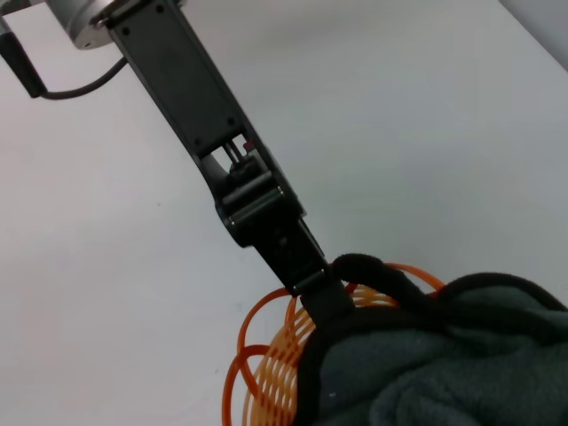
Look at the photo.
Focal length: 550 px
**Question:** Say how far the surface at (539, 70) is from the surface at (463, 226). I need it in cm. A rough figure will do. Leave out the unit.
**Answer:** 14

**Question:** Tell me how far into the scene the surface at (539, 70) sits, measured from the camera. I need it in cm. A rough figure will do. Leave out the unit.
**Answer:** 42

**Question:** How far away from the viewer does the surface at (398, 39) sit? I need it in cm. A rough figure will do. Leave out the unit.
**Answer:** 44

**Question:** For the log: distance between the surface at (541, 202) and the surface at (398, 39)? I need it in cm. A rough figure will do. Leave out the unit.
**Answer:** 17

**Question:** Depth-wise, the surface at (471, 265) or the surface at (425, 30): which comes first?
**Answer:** surface at (471, 265)

